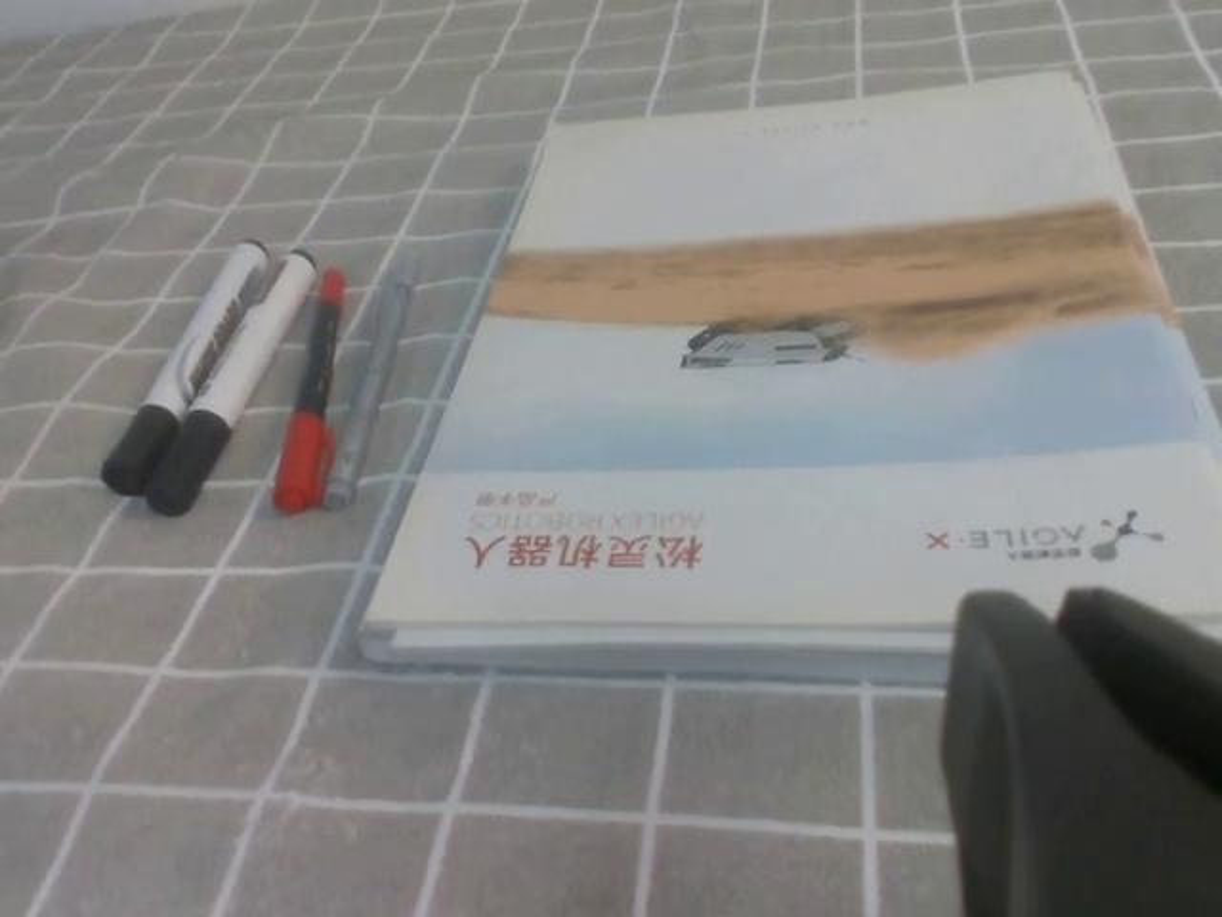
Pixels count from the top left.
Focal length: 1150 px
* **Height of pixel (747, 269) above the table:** 17 millimeters
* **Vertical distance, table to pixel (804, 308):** 17 millimeters
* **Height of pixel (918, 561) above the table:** 17 millimeters
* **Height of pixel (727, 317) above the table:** 17 millimeters
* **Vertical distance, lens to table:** 231 millimeters
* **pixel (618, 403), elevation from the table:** 17 millimeters
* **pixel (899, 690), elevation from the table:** 0 millimeters
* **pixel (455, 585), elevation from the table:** 18 millimeters
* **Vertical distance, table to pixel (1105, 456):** 19 millimeters
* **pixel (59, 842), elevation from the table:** 0 millimeters
